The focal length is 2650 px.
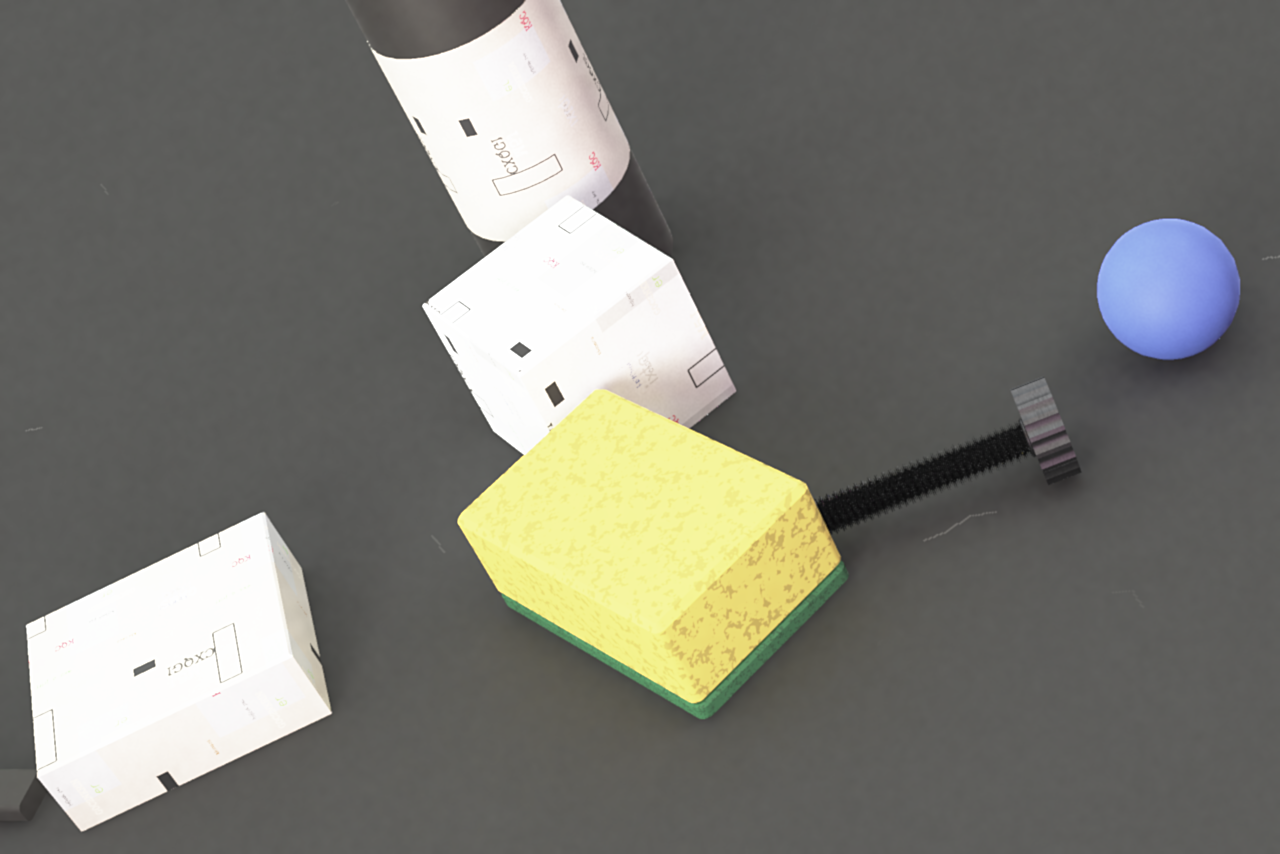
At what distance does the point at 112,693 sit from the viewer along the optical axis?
0.790m

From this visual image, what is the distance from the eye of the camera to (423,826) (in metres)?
0.740

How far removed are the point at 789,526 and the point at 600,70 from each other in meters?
0.319

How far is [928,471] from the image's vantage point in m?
0.739

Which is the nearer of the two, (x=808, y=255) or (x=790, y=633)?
(x=790, y=633)

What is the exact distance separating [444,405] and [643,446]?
5.33 inches

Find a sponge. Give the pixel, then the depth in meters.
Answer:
(655, 550), 0.727 meters

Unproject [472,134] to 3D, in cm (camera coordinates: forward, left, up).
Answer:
(83.1, 5.2, 9.2)

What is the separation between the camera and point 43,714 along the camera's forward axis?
79.5cm

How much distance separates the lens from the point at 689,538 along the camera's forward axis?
0.725m

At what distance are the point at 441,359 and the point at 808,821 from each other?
10.58 inches

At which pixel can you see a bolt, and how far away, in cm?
[964, 462], 74.0 cm

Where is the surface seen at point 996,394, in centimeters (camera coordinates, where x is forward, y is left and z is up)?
(78.0, -10.5, 1.0)

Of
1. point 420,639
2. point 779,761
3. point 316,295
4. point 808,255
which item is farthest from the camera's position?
point 316,295

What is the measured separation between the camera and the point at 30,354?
1.001 metres

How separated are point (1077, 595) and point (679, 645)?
10.7 cm

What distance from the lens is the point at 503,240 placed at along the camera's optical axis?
0.862 metres

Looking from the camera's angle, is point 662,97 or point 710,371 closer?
point 710,371

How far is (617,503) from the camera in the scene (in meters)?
0.747
